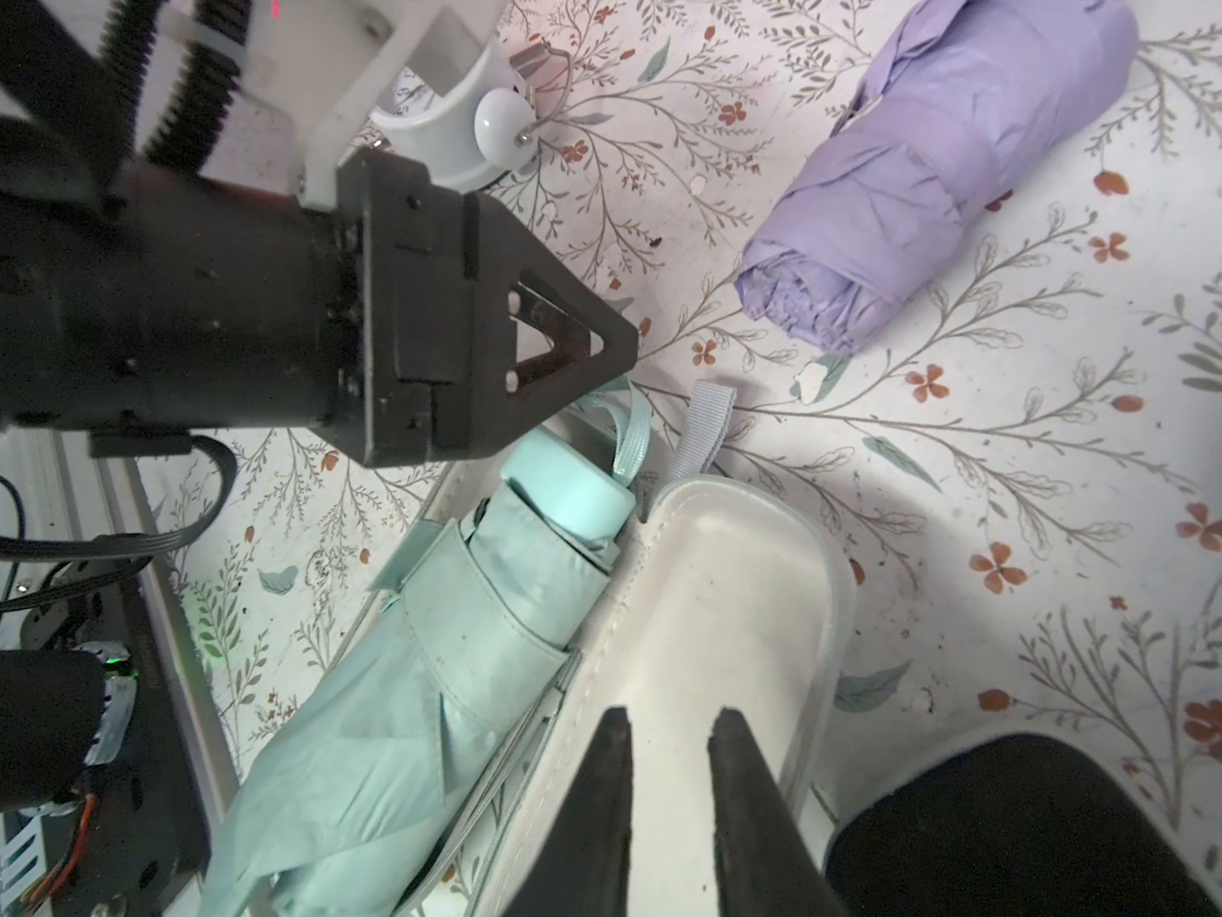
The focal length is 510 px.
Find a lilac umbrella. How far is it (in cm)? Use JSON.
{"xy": [990, 78], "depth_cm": 16.7}
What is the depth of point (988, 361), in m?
0.182
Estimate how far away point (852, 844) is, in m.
0.124
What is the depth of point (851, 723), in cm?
16.0
